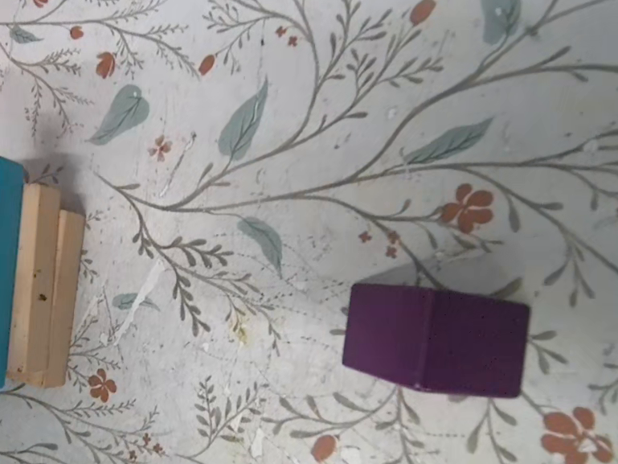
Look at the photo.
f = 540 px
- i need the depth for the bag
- Not in frame
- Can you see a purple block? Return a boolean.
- True
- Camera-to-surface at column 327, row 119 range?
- About 21.6 cm
